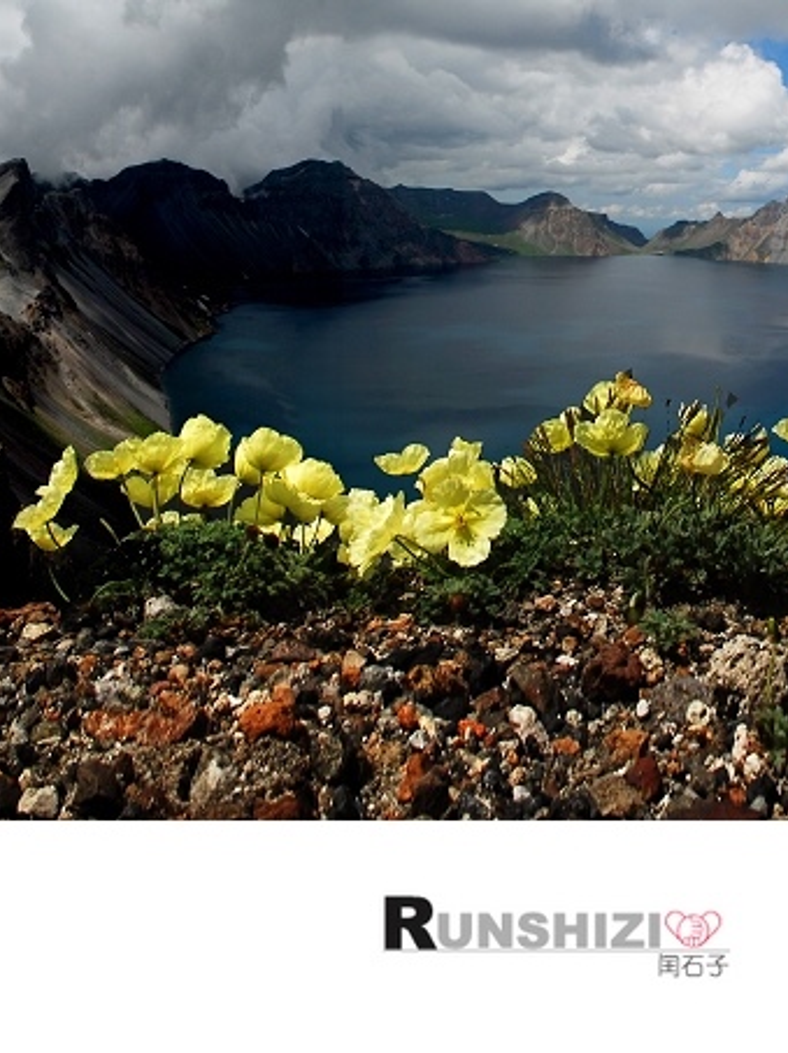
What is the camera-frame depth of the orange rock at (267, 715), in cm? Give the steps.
Edge pixels: (237, 720), (297, 720)
Real span across the view ≈ 9.4 cm
Span in the image = 297 - 237 = 60 px
Focal length ≈ 1140 px
Distance from the camera = focal length * real span / span in the image = 1140 * 9.4 / 60 = 178.6 cm
